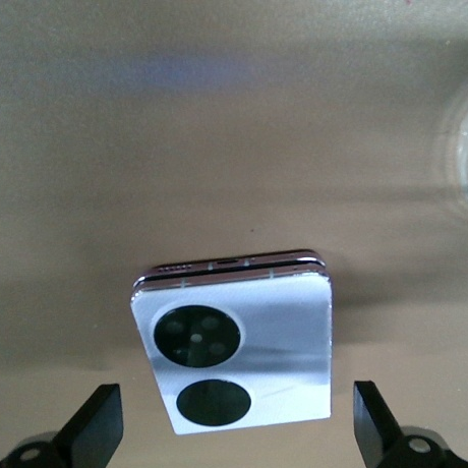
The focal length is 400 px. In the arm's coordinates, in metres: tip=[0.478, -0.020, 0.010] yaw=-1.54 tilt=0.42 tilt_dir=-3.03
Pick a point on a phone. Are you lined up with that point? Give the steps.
Phone: at (233, 350)
Where the gripper would land: (238, 386)
Offset right in the picture ≈ 0.000 m
Offset up in the picture ≈ 0.021 m
Picture right, in the arm's axes = (cos(yaw), sin(yaw)) = (cos(-1.54), sin(-1.54)) = (0.031, -1.000)
Picture up, in the arm's axes = (-sin(yaw), cos(yaw)) = (1.000, 0.031)
Move = offset right × picture right + offset up × picture up = 0.000 × (0.031, -1.000) + 0.021 × (1.000, 0.031) = (0.021, 0.001) m
Target = tip + move = (0.478, -0.020) + (0.021, 0.001) = (0.499, -0.019) m
Length of the move = √(0.021² + 0.001²) = 0.021 m
Lined up (within 0.02 m)? 0.021 ≥ 0.02, so no
